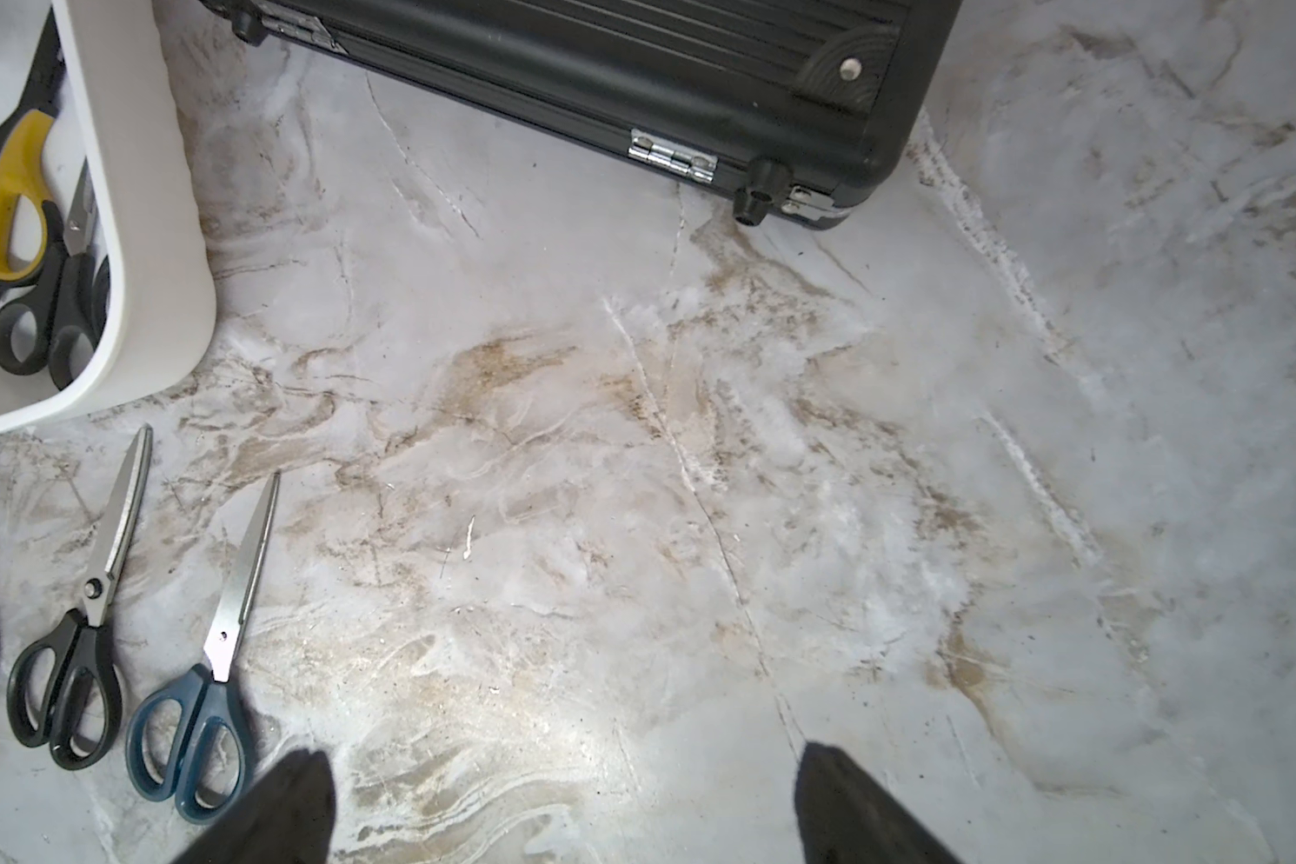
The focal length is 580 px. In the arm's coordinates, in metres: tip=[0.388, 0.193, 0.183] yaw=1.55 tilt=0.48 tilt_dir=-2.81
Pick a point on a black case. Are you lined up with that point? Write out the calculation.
Black case: at (557, 9)
Where the gripper would land: (638, 561)
Gap right in the picture ≈ -0.023 m
Gap up in the picture ≈ 0.183 m
Picture right, in the arm's axes = (cos(yaw), sin(yaw)) = (cos(1.55), sin(1.55)) = (0.021, 1.000)
Picture up, in the arm's axes = (-sin(yaw), cos(yaw)) = (-1.000, 0.021)
Move = gap right * picture right + gap up * picture up = -0.023 * (0.021, 1.000) + 0.183 * (-1.000, 0.021) = (-0.183, -0.019) m
Target = tip + move = (0.388, 0.193) + (-0.183, -0.019) = (0.205, 0.174) m
Distance to move = sqrt((-0.183)^2 + (-0.019)^2) = 0.184 m
Lined up (within 0.02 m)? 0.184 >= 0.02, so no
